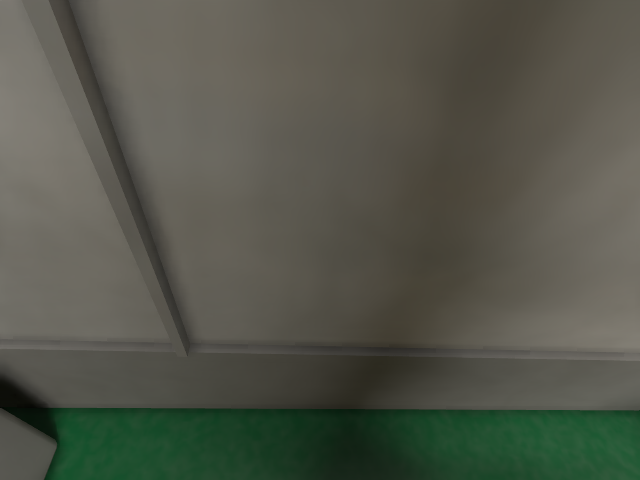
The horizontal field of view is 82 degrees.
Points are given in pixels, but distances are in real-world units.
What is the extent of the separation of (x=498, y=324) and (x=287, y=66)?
3.222 ft

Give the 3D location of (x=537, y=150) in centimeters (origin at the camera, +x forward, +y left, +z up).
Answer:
(64.2, -38.1, 15.7)

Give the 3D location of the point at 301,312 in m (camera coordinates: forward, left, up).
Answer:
(1.035, 0.052, -0.205)

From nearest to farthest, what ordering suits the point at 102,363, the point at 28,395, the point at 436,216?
1. the point at 436,216
2. the point at 102,363
3. the point at 28,395

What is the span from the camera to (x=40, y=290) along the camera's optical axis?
0.92 meters

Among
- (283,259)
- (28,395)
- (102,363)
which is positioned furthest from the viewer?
(28,395)

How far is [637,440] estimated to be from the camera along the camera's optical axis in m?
1.65

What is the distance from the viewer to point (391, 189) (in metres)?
0.70

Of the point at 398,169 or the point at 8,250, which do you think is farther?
the point at 8,250

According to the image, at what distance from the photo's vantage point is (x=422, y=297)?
3.258 feet

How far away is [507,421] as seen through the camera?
164.2 cm

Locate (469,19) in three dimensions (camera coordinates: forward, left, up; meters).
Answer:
(0.483, -0.197, 0.290)

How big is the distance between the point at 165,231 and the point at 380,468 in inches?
51.01

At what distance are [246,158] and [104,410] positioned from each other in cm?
142.2

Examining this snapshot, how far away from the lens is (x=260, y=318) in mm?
1054

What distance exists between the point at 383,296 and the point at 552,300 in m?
0.48

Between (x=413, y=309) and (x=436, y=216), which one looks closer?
(x=436, y=216)

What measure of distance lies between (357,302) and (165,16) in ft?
2.51

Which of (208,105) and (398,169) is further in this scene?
(398,169)

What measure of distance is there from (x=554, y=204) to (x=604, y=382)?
3.748 feet

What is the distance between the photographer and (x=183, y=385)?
1346 millimetres

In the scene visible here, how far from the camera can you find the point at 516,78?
544mm

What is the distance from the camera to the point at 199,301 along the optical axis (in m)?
0.98
